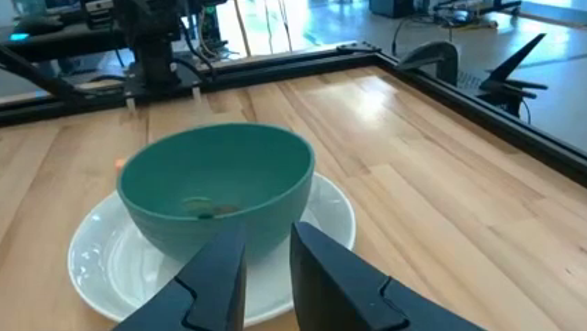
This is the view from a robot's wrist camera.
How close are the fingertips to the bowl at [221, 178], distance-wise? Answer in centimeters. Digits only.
30.1

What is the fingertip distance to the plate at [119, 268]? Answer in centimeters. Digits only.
27.4

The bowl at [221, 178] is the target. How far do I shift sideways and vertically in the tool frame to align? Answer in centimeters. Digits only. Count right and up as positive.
[-2.1, -10.2]

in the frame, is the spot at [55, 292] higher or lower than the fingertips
lower

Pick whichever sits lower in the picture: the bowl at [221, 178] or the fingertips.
the fingertips

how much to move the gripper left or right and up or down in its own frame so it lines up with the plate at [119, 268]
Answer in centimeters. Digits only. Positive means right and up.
[-10.1, -14.8]

